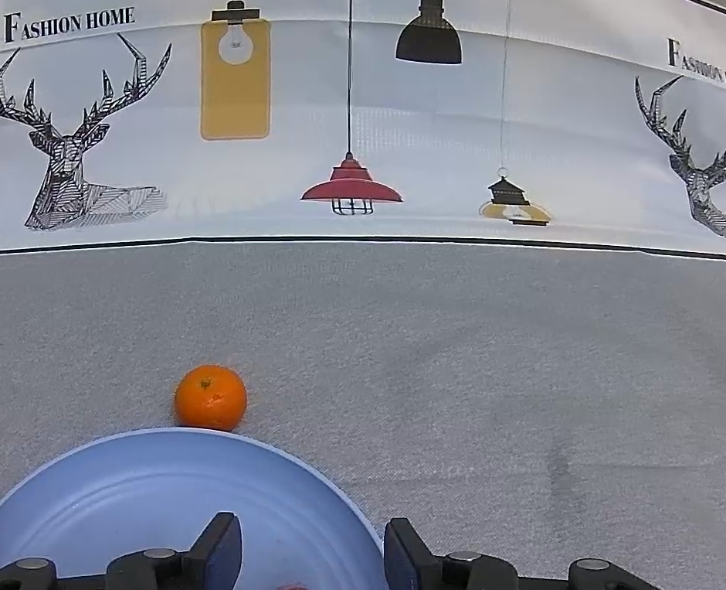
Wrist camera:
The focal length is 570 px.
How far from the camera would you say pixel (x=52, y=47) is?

It's about 0.447 meters away.

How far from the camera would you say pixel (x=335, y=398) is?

It's about 0.314 meters away.

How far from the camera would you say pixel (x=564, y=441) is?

It's about 0.303 meters away.

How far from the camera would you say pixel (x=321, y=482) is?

It's about 0.245 meters away.

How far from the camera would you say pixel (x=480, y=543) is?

It's about 0.253 meters away.

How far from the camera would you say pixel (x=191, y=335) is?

It's about 0.344 meters away.

